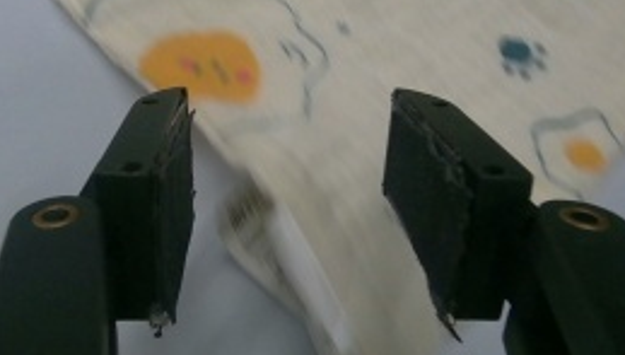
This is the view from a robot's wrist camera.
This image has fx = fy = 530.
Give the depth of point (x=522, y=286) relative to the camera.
7.9 cm
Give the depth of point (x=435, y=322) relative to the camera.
13.4 cm
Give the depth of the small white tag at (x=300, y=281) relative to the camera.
13.0 cm
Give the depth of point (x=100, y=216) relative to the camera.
7.3 cm
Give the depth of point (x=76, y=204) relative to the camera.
7.4 cm
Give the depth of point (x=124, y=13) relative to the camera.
15.9 cm
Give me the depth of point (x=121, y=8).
16.0 cm
